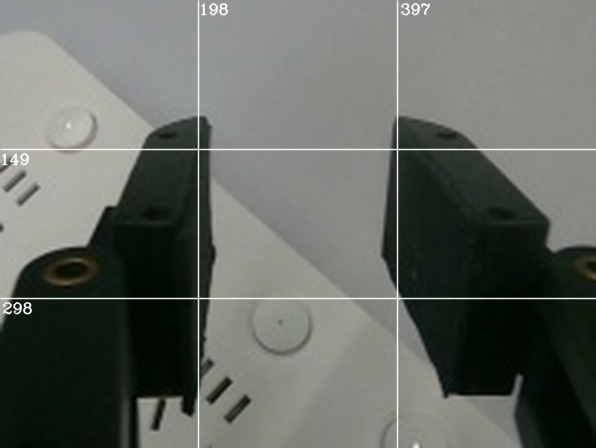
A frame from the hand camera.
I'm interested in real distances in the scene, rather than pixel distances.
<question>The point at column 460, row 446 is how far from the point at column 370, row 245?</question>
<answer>~7 cm</answer>
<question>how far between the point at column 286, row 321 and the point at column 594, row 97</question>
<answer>About 13 cm.</answer>
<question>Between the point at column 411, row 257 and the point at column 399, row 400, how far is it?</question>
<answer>Roughly 6 cm.</answer>
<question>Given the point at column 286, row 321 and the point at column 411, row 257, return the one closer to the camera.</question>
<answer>The point at column 411, row 257 sits closer.</answer>
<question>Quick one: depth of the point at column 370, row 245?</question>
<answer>About 20 cm from the camera.</answer>
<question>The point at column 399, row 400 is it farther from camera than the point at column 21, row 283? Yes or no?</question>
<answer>yes</answer>
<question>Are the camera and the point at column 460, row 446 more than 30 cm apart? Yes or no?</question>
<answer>no</answer>
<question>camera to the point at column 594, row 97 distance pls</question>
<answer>It's 21 cm away.</answer>
